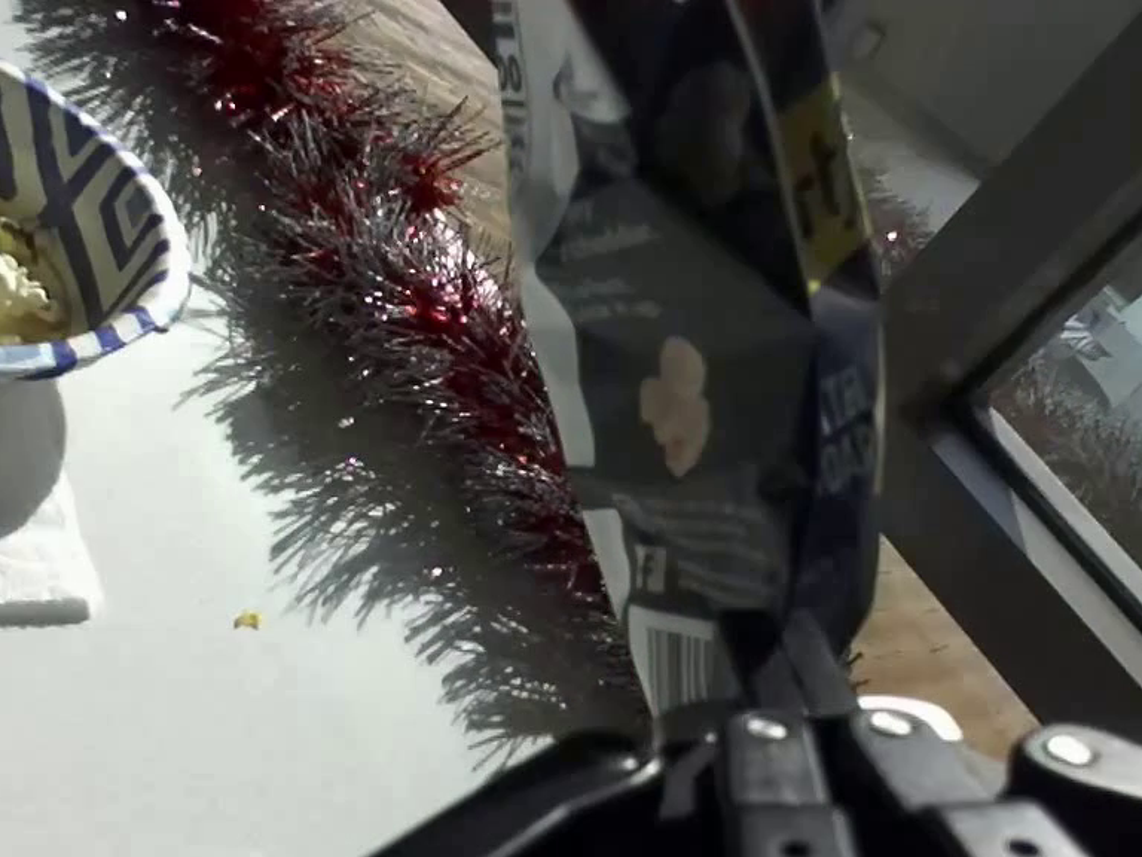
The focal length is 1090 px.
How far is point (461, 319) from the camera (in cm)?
38.1
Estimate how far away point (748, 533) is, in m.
0.151
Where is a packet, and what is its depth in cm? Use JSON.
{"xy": [687, 198], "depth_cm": 13.8}
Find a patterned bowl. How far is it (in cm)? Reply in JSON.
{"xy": [14, 151], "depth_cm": 32.2}
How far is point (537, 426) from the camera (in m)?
0.372
